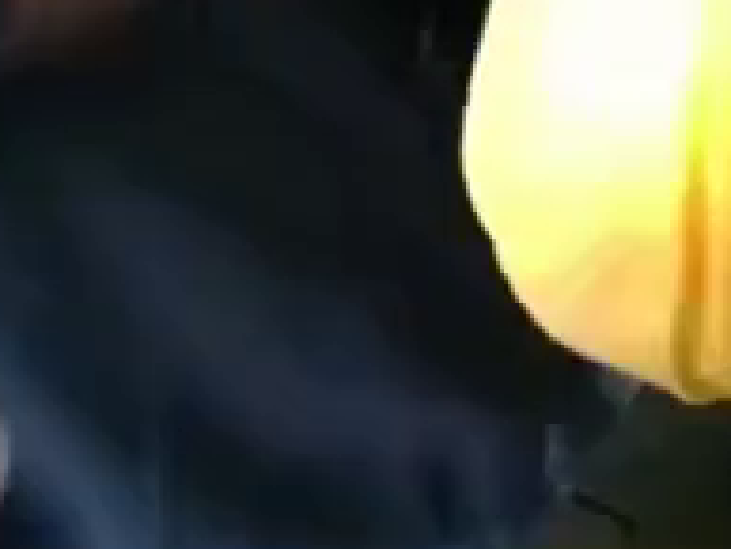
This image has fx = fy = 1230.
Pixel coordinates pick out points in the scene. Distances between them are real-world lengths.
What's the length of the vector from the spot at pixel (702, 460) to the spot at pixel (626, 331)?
Around 1.0 cm, point to point.

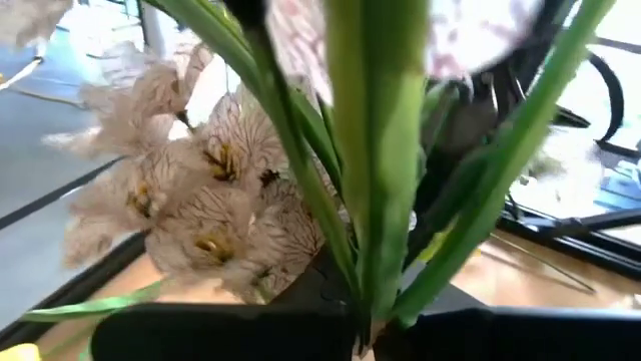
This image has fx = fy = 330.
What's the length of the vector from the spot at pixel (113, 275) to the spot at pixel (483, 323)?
Around 41.0 cm, point to point.

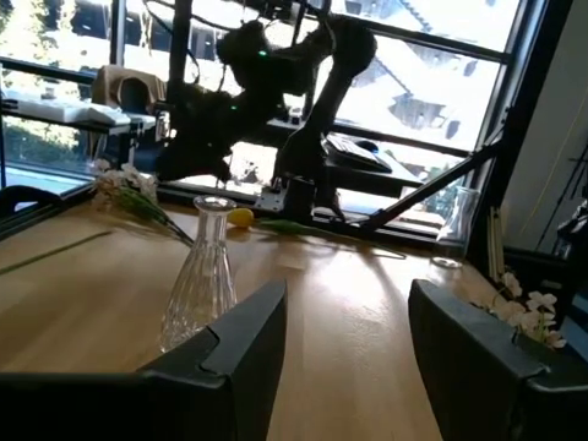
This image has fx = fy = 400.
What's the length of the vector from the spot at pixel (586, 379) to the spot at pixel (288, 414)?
Around 31.6 cm, point to point.

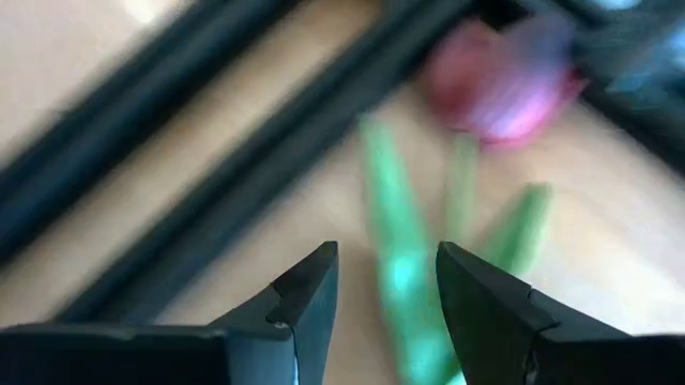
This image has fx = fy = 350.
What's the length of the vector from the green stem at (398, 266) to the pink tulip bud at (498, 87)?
Around 8.4 cm, point to point.

